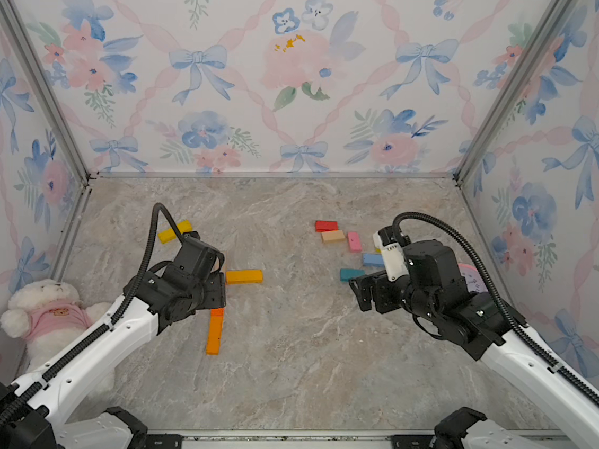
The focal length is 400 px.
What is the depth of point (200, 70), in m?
1.000
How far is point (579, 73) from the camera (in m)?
0.829
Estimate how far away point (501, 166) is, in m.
1.084
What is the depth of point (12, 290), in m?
0.889
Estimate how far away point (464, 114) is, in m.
1.093
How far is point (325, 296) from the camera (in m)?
0.972
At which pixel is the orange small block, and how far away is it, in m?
(214, 339), 0.896 m
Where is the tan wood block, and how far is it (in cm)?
(329, 236), 107.1 cm
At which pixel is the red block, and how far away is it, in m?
(320, 225), 1.109 m
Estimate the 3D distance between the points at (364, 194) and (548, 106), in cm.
47.8
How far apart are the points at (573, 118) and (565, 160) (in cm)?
8.9
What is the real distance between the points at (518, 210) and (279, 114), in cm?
66.5
